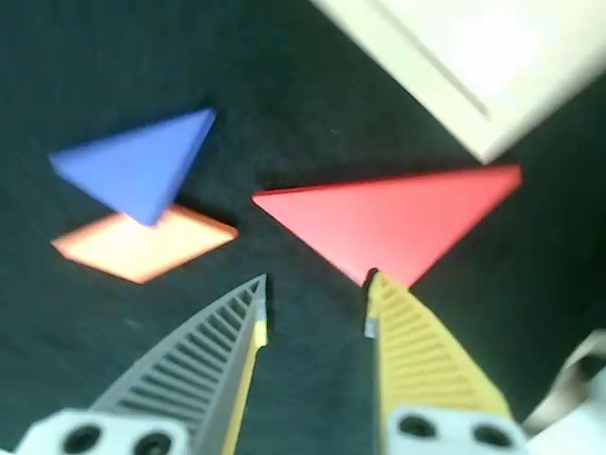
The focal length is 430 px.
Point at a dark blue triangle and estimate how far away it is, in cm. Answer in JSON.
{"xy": [133, 170], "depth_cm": 16.1}
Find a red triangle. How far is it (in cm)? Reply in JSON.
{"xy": [392, 225], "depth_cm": 16.7}
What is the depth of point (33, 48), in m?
0.158
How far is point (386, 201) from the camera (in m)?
0.164
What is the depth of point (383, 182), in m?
0.163
